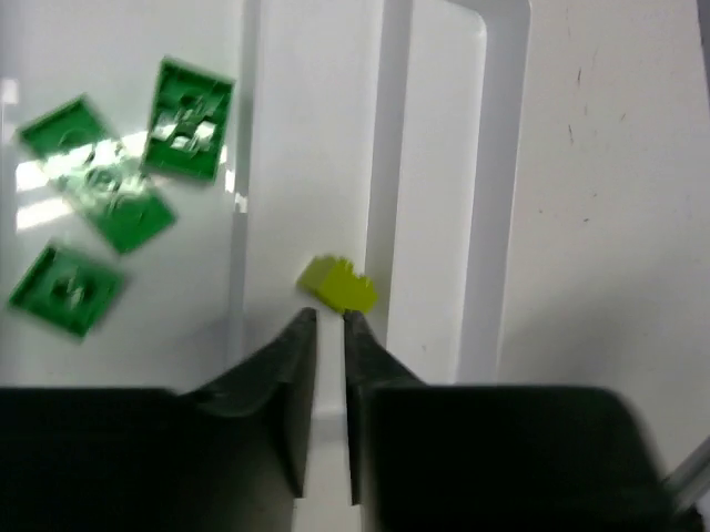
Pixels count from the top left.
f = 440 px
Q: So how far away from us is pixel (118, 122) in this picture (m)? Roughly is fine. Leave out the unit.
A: 0.20
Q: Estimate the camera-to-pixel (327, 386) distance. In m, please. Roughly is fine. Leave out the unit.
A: 0.26
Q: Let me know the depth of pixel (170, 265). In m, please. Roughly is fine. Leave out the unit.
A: 0.22
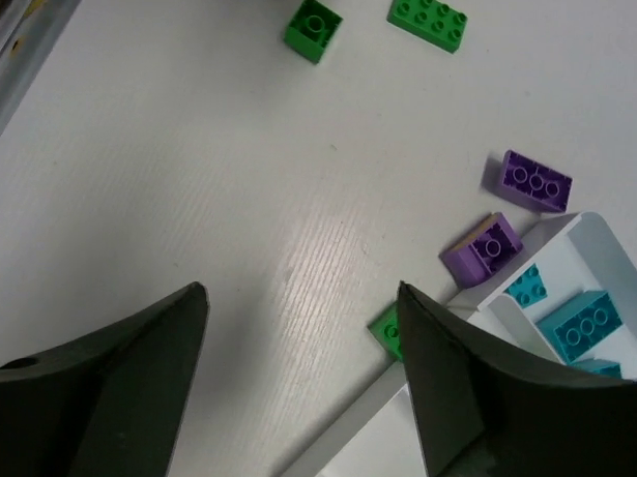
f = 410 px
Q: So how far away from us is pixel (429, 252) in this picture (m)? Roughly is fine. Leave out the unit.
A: 0.32
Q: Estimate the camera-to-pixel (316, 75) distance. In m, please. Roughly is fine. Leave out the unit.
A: 0.32
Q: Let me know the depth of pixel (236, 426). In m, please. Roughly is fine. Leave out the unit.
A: 0.27
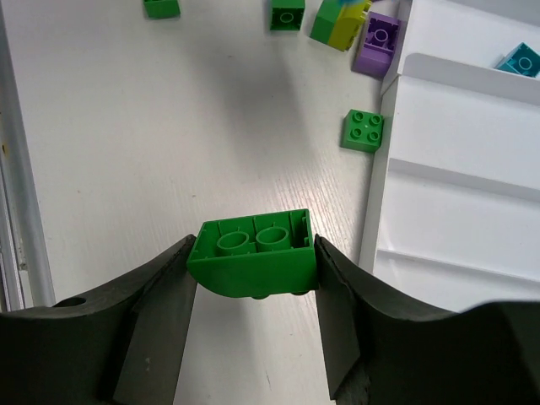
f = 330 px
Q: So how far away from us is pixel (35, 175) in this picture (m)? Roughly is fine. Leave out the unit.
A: 0.29
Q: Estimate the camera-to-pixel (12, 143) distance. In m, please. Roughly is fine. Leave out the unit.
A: 0.30
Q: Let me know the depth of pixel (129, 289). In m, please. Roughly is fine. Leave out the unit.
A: 0.09
